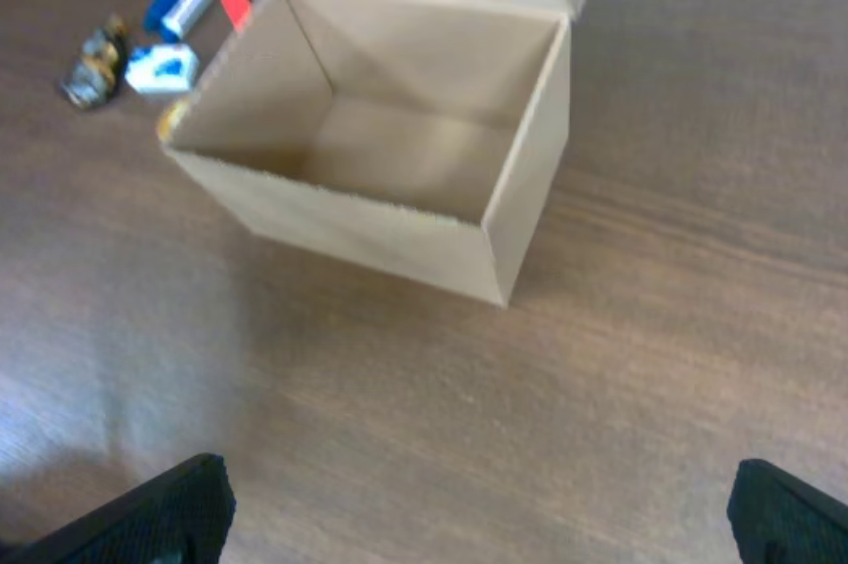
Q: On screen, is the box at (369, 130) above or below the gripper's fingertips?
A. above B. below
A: A
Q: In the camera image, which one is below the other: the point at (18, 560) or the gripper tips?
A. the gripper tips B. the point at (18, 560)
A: B
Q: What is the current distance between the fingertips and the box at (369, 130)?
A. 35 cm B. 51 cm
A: A
